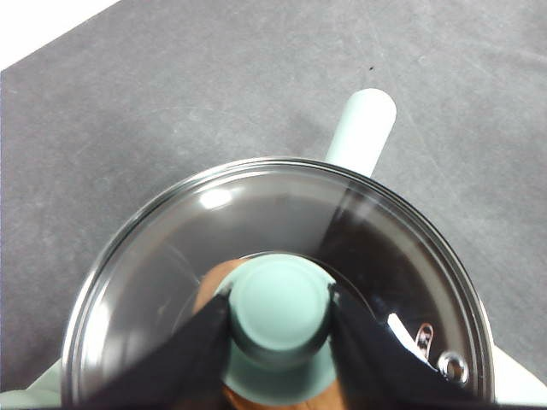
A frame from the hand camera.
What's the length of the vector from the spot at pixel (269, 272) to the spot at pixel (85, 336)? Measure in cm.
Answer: Close to 8.6 cm.
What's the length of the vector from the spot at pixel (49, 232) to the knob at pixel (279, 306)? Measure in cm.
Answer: Close to 28.5 cm.
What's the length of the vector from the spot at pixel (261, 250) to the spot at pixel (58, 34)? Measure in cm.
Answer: Close to 39.5 cm.
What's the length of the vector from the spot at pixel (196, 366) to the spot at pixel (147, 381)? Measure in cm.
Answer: Close to 1.2 cm.
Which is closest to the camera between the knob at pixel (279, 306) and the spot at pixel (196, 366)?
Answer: Going with the spot at pixel (196, 366).
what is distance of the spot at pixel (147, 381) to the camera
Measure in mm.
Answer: Roughly 74 mm from the viewpoint.
